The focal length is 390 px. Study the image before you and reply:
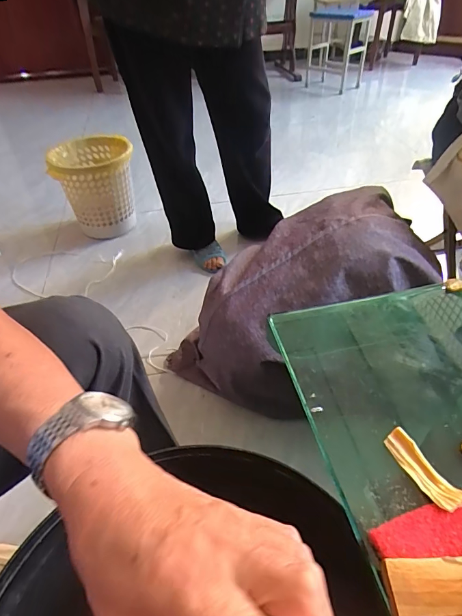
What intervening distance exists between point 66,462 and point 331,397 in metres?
0.241

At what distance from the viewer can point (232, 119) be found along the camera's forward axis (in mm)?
1022

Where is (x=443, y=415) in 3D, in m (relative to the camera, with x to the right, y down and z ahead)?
(0.191, 0.097, 0.350)

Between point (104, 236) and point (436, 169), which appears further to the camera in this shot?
point (104, 236)

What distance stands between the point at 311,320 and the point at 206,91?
69.6 centimetres

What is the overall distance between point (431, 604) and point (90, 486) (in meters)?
0.215

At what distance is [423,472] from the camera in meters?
0.308

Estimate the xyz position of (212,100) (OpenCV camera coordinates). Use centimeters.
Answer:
(-4.4, -50.6, 94.6)

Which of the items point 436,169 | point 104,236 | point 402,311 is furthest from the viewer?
point 104,236

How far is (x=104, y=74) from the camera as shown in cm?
214.0

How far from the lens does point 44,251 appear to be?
126.7 cm

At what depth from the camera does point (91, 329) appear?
1.176 ft

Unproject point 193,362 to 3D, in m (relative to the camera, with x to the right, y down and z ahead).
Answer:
(-0.087, 0.127, 0.897)

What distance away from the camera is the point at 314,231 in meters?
0.738

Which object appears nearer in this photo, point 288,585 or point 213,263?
point 288,585

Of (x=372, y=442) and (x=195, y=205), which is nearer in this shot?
(x=372, y=442)

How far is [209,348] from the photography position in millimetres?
775

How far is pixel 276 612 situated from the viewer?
16.8 cm

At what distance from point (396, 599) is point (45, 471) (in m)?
0.225

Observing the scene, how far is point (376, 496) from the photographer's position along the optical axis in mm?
302

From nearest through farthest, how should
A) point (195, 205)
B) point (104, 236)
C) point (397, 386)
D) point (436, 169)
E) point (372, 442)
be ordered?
point (372, 442) → point (397, 386) → point (436, 169) → point (195, 205) → point (104, 236)

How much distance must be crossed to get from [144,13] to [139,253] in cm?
69.6

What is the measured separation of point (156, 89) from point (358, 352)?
687 millimetres
